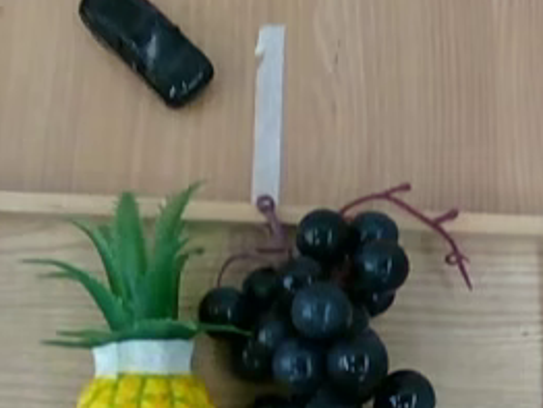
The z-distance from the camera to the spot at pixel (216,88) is 37 centimetres.
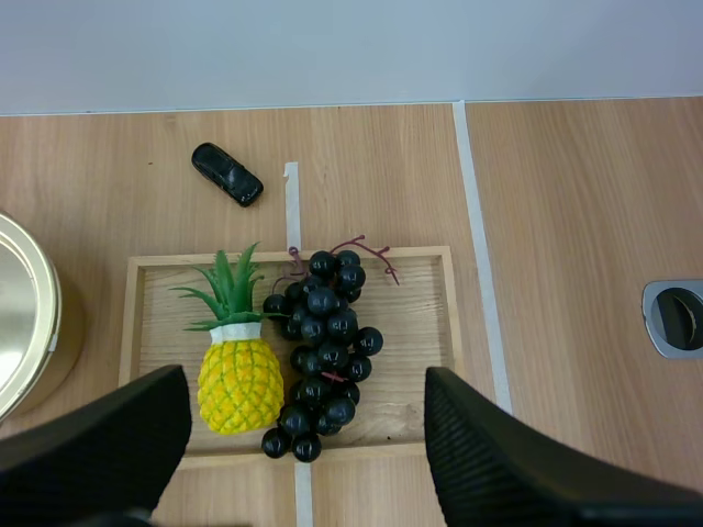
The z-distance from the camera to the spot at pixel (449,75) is 38 centimetres.
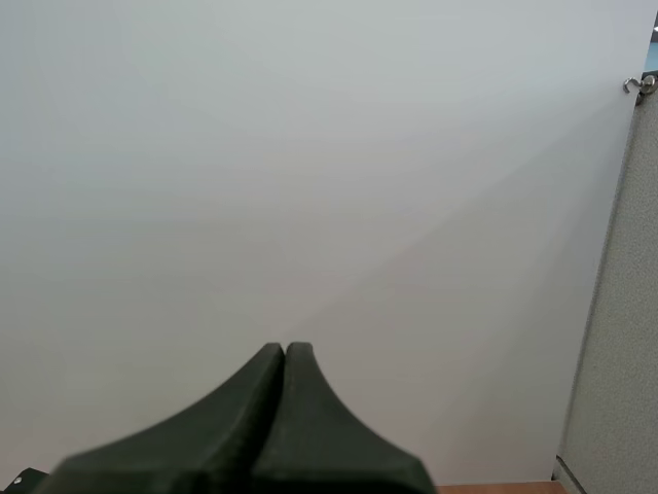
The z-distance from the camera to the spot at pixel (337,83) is 46 centimetres.
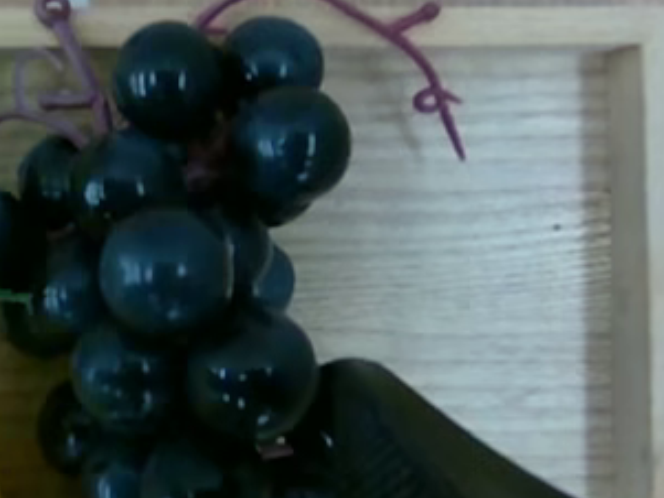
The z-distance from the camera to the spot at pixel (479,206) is 20 centimetres.
